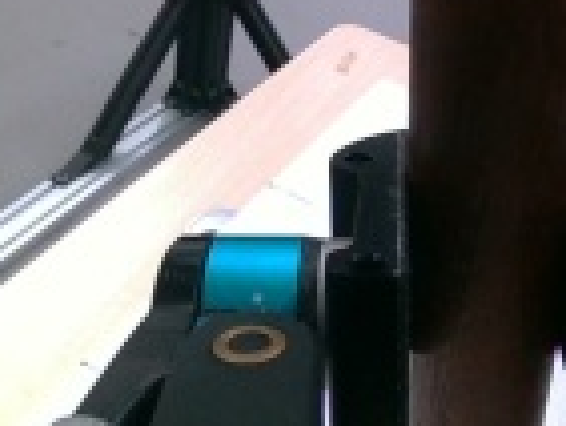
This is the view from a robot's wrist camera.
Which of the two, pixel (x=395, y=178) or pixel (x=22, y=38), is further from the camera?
Pixel (x=22, y=38)
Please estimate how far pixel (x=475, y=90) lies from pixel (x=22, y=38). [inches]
76 in
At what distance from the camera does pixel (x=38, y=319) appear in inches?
22 in
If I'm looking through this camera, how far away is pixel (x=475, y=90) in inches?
3 in
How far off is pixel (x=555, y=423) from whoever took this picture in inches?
20 in
